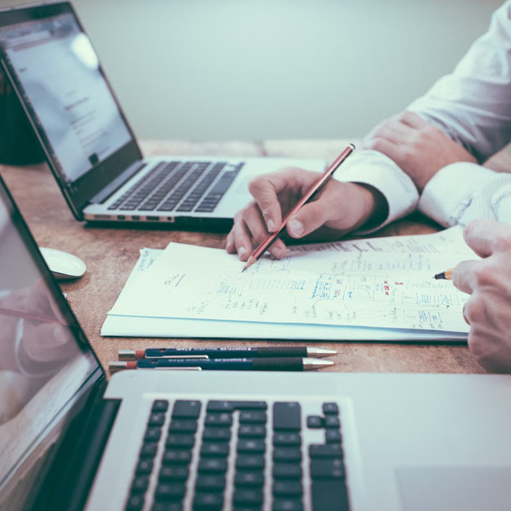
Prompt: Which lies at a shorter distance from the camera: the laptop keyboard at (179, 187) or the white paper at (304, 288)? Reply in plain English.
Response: The closer one is the white paper.

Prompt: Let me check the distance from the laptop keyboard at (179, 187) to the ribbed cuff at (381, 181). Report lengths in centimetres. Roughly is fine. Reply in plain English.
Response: My estimate is 19 cm.

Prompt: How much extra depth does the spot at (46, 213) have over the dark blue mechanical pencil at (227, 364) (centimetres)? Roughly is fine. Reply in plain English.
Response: Around 24 cm deeper.

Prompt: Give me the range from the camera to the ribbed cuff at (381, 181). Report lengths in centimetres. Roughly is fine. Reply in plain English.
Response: 65 cm.

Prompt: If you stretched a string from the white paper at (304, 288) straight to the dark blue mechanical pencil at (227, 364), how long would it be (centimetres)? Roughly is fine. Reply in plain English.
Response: About 10 cm, straight-line.

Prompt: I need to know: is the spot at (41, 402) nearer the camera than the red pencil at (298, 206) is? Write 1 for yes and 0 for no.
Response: 1

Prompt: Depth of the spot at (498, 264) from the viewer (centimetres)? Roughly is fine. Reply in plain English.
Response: Roughly 47 cm.

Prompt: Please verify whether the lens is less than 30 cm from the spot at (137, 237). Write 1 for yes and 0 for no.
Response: 0

